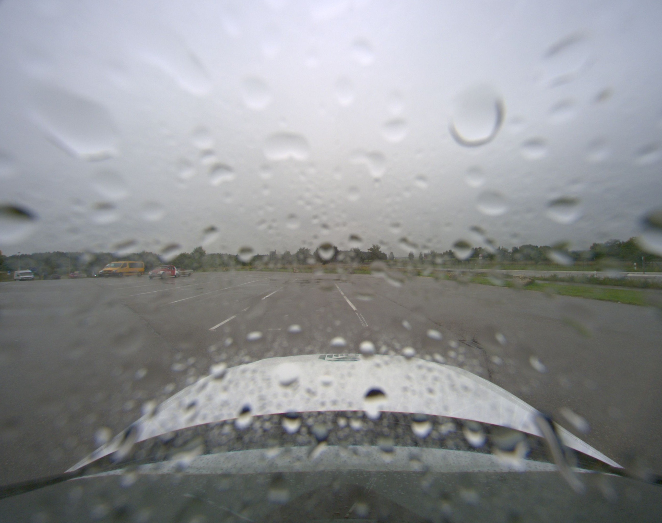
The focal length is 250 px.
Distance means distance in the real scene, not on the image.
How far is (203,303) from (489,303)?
1036 centimetres

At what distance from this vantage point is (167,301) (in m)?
10.2

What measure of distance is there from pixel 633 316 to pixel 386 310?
5908 millimetres

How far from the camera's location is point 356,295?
11271 millimetres

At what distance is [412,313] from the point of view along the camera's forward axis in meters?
7.05

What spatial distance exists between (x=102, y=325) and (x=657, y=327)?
12.5m

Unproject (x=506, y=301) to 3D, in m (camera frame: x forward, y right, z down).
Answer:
(8.40, 5.78, 1.40)

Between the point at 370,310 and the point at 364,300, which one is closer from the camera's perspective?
the point at 370,310

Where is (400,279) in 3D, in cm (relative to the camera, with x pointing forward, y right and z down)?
(2039, 535, 155)

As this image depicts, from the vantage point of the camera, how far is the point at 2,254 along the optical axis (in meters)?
38.2

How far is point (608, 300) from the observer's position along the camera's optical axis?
26.6 ft

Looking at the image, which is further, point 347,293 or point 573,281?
point 573,281

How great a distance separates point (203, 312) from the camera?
26.1 ft

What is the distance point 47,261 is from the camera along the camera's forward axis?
7527 centimetres

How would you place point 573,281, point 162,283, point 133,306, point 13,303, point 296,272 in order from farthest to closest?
point 296,272 > point 162,283 > point 573,281 > point 13,303 > point 133,306

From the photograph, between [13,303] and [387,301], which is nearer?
[387,301]

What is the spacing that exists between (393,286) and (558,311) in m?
8.81

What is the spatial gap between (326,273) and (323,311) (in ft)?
87.4

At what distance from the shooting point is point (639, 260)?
33516 millimetres

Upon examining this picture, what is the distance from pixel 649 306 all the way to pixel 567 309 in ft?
7.48

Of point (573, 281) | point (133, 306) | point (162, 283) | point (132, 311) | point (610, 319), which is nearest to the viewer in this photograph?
point (610, 319)

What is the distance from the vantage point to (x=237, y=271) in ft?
170

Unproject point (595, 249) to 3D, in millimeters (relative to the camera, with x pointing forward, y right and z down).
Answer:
(70712, 74218, -2841)
